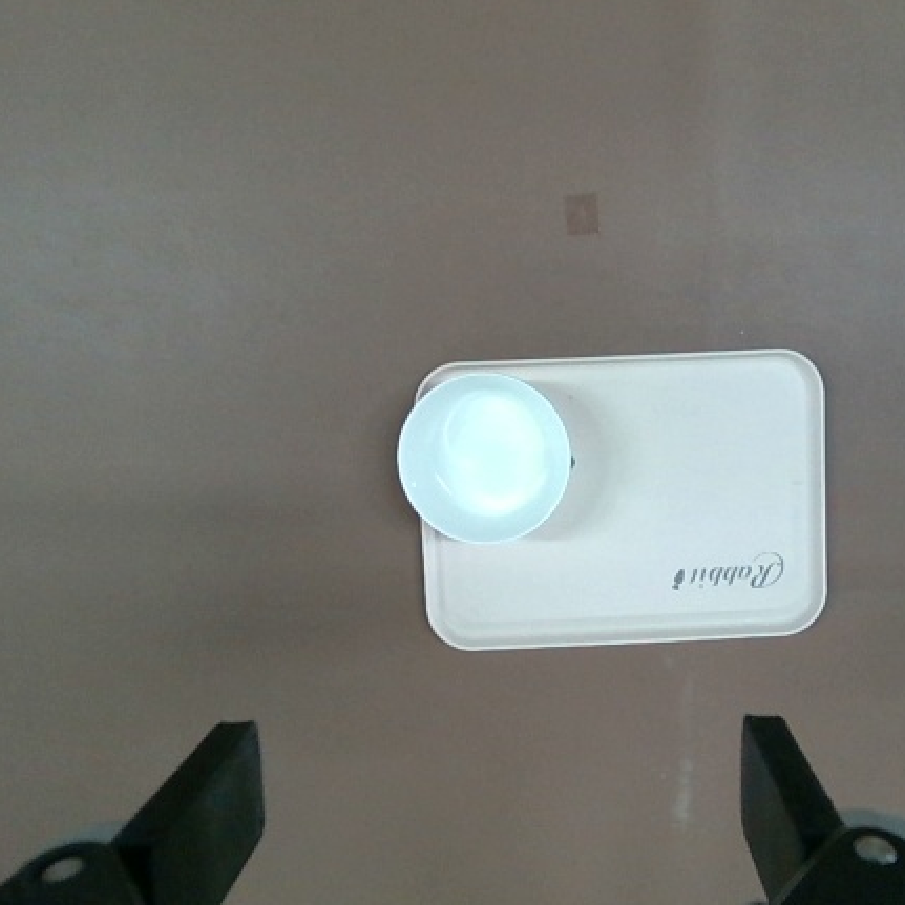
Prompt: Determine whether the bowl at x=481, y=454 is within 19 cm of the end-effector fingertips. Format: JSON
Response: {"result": false}

